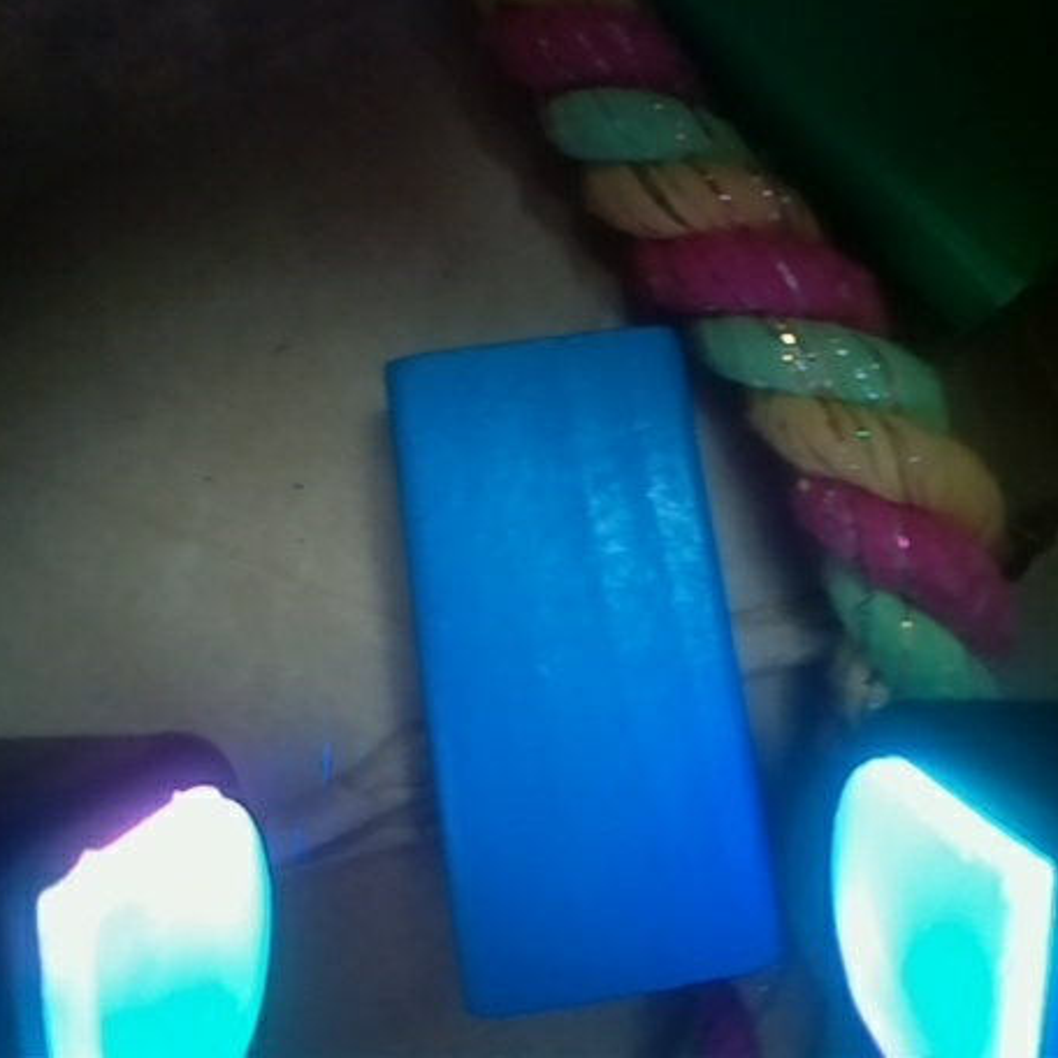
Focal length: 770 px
Tip to tip, the blue block at pixel column 599, row 801 measures about 6.3 centimetres.
The blue block at pixel column 599, row 801 is approximately 3.0 centimetres in width.
